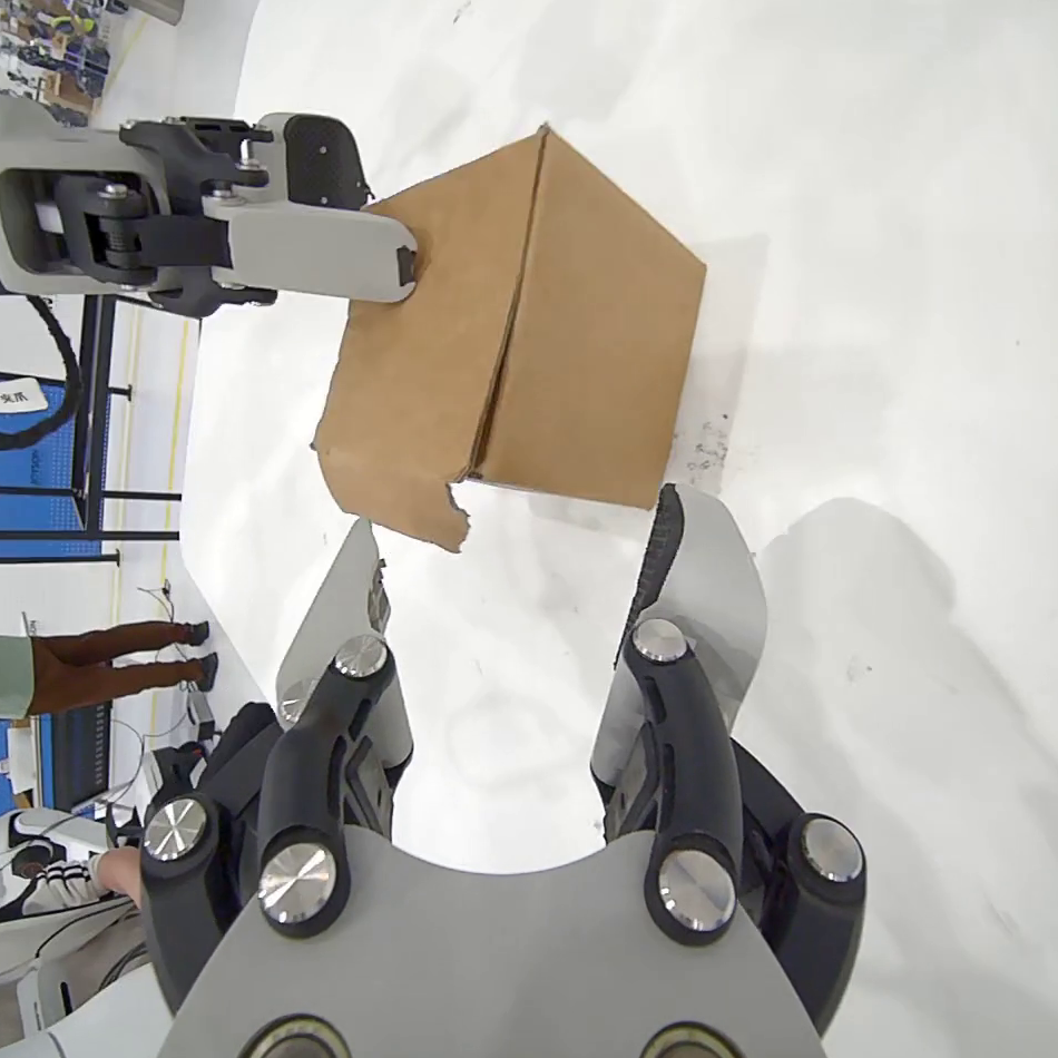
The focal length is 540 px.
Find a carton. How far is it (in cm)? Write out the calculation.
Location: (554, 325)
Opposite edges: (483, 482), (567, 143)
Apparent size = √((567 − 483)² + (482 − 143)²) = 349 px
Actual size ≈ 8.2 cm
Distance = focal length × actual size ÷ apparent size = 540 × 8.2 ÷ 349 = 12.7 cm
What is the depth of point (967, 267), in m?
0.119
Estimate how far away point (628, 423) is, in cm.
15.7
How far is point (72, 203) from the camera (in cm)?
12.8
